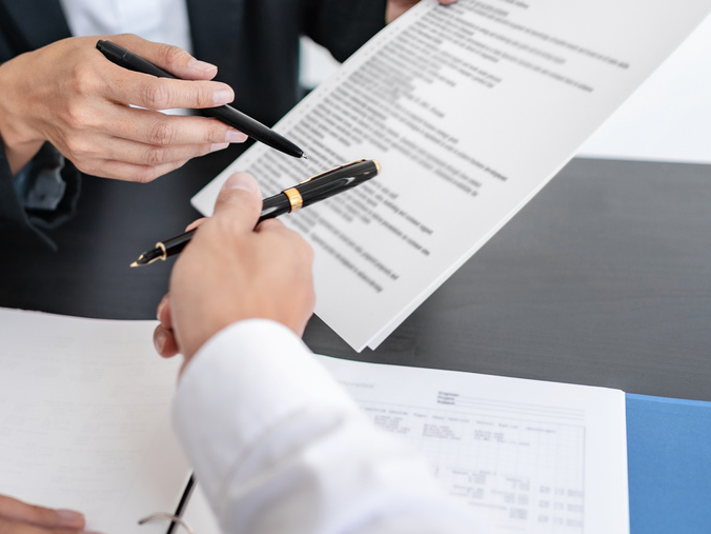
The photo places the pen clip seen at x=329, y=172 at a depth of 0.553 m.
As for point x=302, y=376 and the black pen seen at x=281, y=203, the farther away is the black pen seen at x=281, y=203.
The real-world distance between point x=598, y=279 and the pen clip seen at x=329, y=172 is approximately 0.190 m.
